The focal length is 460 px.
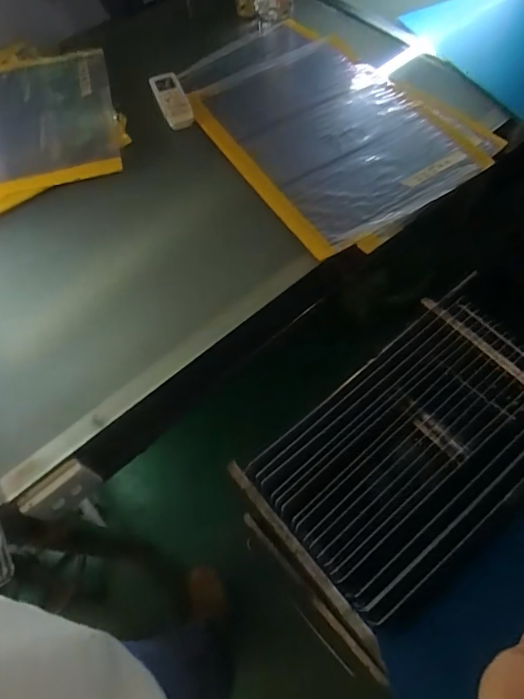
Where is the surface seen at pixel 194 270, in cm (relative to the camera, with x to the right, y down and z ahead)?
(-11.1, -13.0, 76.6)

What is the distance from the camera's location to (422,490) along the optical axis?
0.60 meters

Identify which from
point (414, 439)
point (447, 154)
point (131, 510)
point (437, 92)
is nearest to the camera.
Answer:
point (414, 439)

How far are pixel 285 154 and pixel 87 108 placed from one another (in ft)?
1.31

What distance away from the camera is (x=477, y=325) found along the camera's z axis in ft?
2.39

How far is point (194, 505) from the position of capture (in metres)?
1.25

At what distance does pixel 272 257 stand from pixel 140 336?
0.24 metres

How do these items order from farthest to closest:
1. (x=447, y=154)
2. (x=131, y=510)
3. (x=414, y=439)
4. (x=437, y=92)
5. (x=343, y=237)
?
(x=131, y=510) → (x=437, y=92) → (x=447, y=154) → (x=343, y=237) → (x=414, y=439)

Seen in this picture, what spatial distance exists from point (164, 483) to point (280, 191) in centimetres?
87.8

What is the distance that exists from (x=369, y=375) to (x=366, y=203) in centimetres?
28.4

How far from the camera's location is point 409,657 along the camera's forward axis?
0.57 m

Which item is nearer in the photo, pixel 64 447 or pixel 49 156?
pixel 64 447

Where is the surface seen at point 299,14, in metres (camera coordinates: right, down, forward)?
(0.084, -0.748, 1.038)

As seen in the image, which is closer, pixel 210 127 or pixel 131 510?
pixel 210 127

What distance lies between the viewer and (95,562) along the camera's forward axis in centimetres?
114.6

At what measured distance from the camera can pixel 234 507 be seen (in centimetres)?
122.4

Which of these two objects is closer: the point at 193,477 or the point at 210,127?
the point at 210,127

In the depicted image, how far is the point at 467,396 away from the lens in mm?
667

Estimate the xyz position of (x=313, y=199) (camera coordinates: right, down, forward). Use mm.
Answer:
(85, -245, 760)

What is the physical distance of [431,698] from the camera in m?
0.54

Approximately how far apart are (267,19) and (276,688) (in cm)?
162.6

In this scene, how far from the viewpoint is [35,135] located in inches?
34.66

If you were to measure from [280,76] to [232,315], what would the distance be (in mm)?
560
